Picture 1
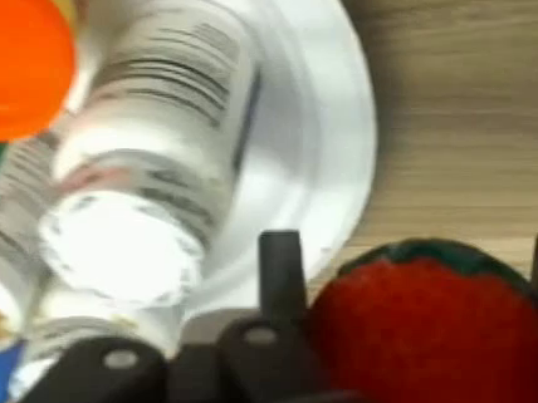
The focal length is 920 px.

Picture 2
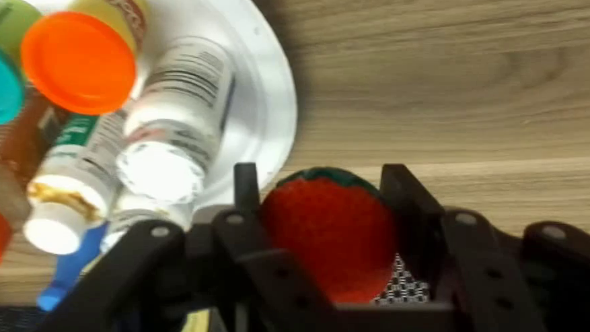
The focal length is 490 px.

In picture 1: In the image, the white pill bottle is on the left.
